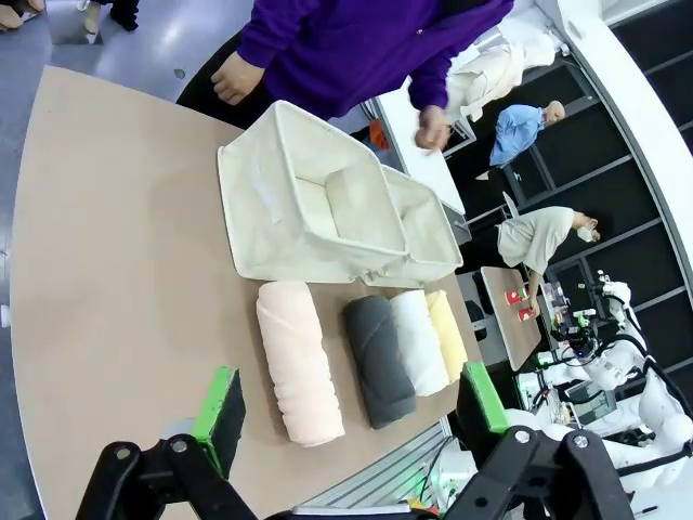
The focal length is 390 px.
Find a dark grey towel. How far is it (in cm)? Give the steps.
Pixel: (386, 385)
Edges: (361, 299), (395, 420)
Span in pixels = sqrt((395 - 361)**2 + (420 - 299)**2) = 126 px
Real span ~ 20.7 cm
Distance from the camera = focal length * real span / span in pixels = 390 * 20.7 / 126 = 64.1 cm
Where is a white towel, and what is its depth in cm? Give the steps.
Pixel: (417, 336)
Edges: (406, 292), (431, 393)
Span in pixels = sqrt((431 - 406)**2 + (393 - 292)**2) = 104 px
Real span ~ 20.5 cm
Distance from the camera = focal length * real span / span in pixels = 390 * 20.5 / 104 = 76.9 cm
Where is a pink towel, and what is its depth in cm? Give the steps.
Pixel: (287, 316)
Edges: (279, 281), (317, 444)
Span in pixels = sqrt((317 - 279)**2 + (444 - 281)**2) = 167 px
Real span ~ 21.5 cm
Distance from the camera = focal length * real span / span in pixels = 390 * 21.5 / 167 = 50.2 cm
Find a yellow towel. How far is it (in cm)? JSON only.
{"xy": [453, 351], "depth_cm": 88.7}
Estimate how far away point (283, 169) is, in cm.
49.1
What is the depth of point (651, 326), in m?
3.297
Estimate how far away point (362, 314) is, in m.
0.643
